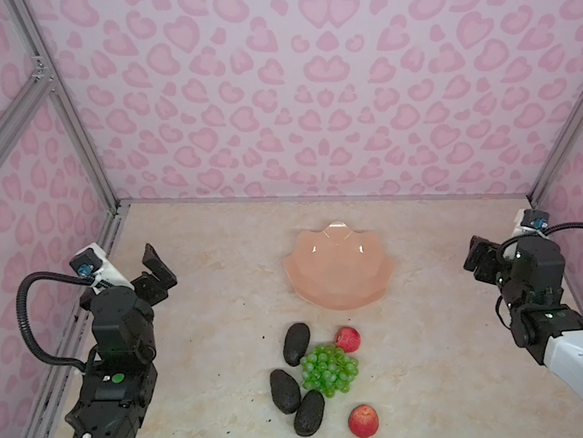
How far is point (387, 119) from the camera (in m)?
1.078
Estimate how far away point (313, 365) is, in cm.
86.5
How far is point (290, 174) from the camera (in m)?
1.209
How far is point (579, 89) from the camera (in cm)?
101.8
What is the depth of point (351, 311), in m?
1.010
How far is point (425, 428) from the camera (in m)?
0.846
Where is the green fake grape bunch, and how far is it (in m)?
(326, 369), 0.860 m
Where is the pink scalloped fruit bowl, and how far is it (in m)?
(336, 266), 1.053 m
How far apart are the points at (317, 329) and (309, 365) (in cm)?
12.9
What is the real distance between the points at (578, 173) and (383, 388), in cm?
72.1
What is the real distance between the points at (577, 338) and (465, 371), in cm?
37.9
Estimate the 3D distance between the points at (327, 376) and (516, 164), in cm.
77.6
